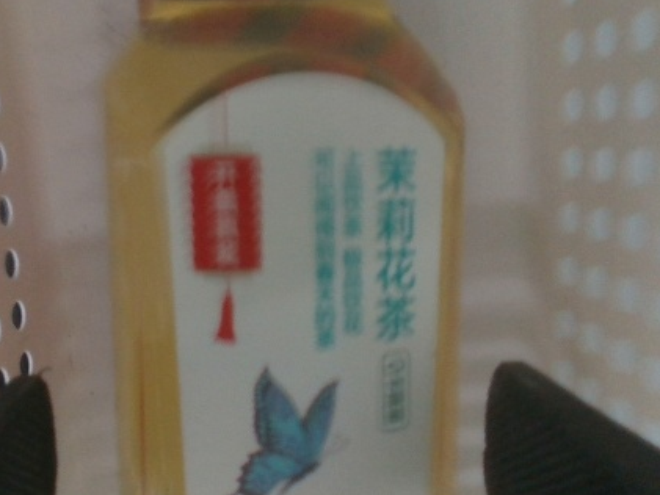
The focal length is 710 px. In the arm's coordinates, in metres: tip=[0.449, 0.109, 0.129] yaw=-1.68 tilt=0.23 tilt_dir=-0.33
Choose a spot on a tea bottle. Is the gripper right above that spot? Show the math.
Tea bottle: pixel (282, 259)
Where the gripper would land: (258, 380)
Offset right in the image ~ 0.006 m
Offset up in the image ~ 0.025 m
Image right, in the arm's axes = (cos(yaw), sin(yaw)) = (cos(-1.68), sin(-1.68)) = (-0.109, -0.994)
Image up, in the arm's axes = (-sin(yaw), cos(yaw)) = (0.994, -0.109)
Move = offset right * image right + offset up * image up = 0.006 * (-0.109, -0.994) + 0.025 * (0.994, -0.109) = (0.024, -0.009) m
Goal = tip + move = (0.449, 0.109) + (0.024, -0.009) = (0.473, 0.100) m
Distance to move = sqrt(0.024**2 + (-0.009)**2) = 0.026 m
Lined up (within 0.02 m)? 0.026 >= 0.02, so no
